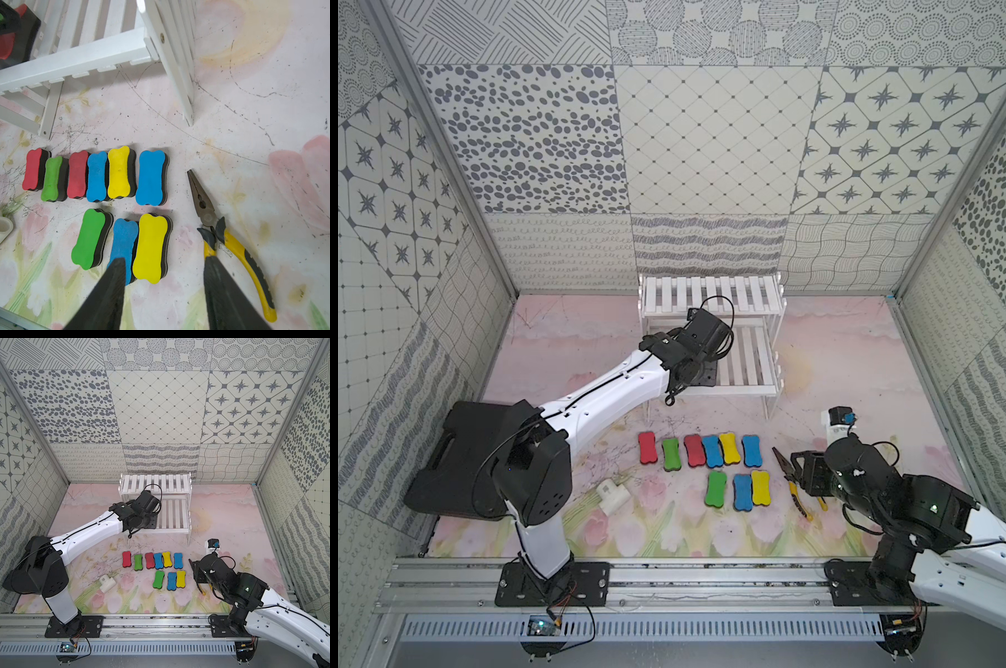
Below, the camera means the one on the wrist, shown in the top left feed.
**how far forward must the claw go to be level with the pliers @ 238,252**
2.9 inches

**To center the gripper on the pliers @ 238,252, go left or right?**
Right

